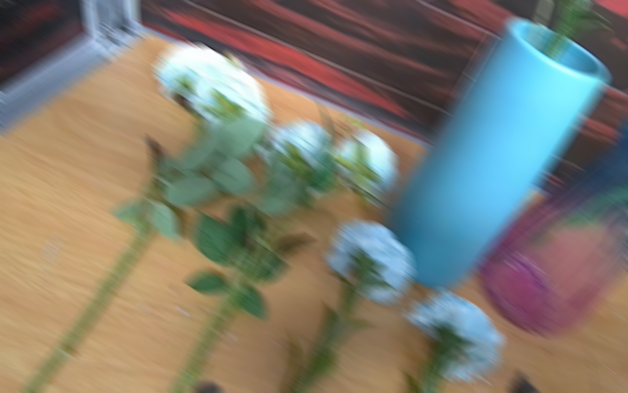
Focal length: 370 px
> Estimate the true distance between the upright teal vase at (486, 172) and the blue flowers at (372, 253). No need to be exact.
~11 cm
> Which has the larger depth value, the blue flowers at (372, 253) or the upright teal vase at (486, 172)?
the blue flowers
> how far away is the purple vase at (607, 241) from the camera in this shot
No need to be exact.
~27 cm
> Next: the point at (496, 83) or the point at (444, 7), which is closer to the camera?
the point at (496, 83)
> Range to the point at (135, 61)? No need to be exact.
~46 cm
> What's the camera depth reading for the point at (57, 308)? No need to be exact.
~27 cm
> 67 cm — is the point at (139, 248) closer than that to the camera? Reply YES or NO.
YES
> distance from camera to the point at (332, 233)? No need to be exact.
~36 cm
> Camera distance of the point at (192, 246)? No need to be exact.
~32 cm
